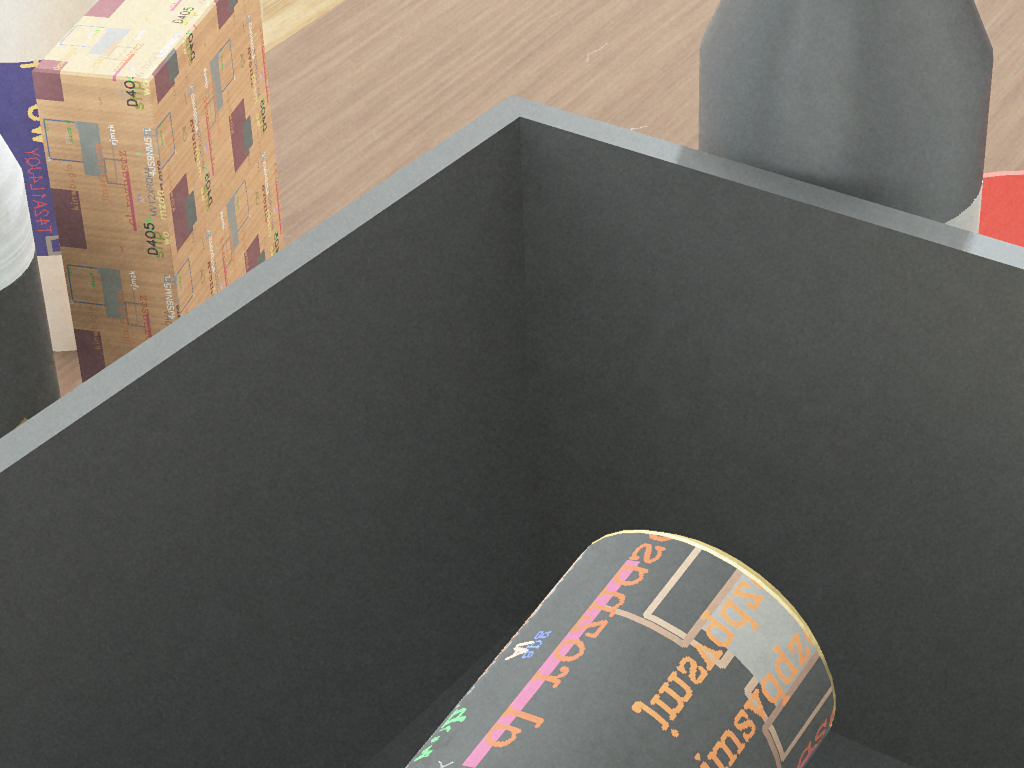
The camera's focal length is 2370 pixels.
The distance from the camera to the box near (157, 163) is seven hundred five millimetres.
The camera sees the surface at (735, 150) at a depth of six hundred nine millimetres.
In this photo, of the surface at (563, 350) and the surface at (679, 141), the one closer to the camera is the surface at (563, 350).
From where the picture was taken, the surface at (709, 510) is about six hundred fifty-seven millimetres away.
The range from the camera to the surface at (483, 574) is six hundred eighty-eight millimetres.
